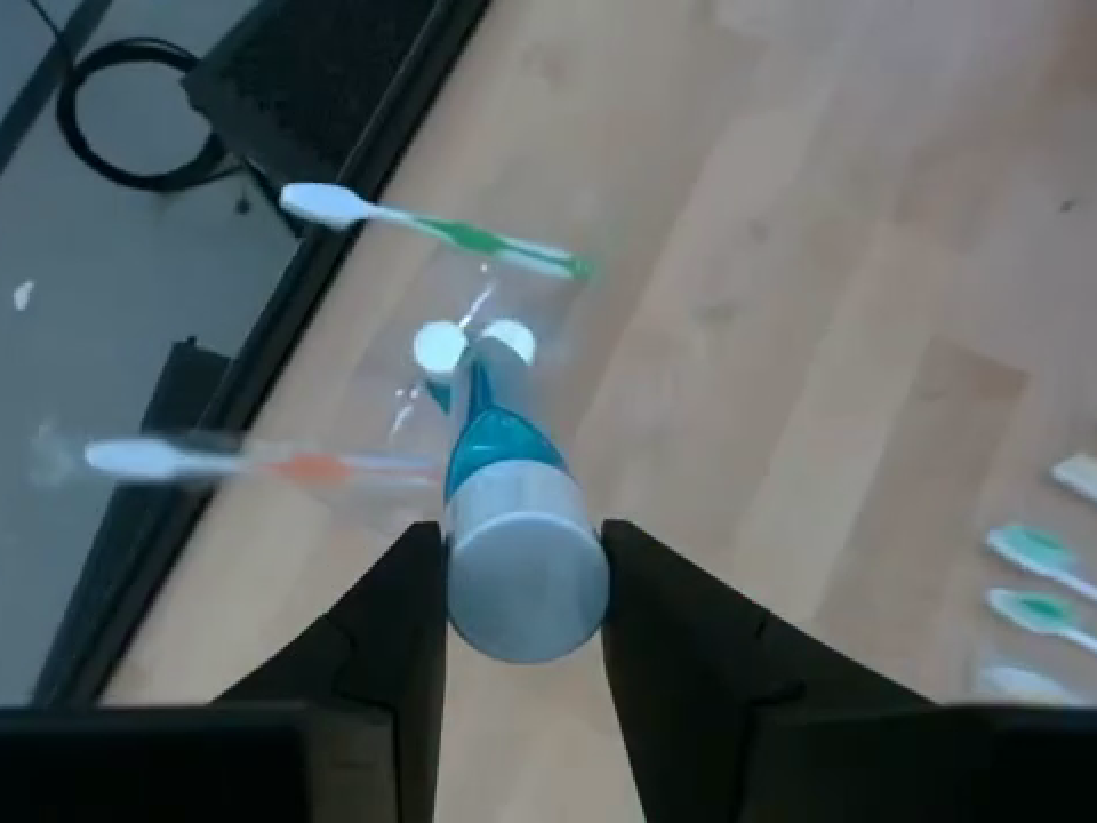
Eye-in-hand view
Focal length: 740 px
Prompt: Cutting a taut straight cable from the camera to each object, which object, the white cap seen at x=529, y=563 or the green toothbrush seen at x=1027, y=547, gets the shorter cable?
Response: the white cap

Prompt: Quick one: tapping the white cap seen at x=529, y=563 to move it nearer the green-and-white toothbrush seen at x=321, y=204. right or left side, as seen in the image?
Response: right

Prompt: In photo terms, if a rope tied to the green toothbrush seen at x=1027, y=547 is pulled leftwards, does the green toothbrush seen at x=1027, y=547 move away from the centre or toward the centre?
Response: toward the centre

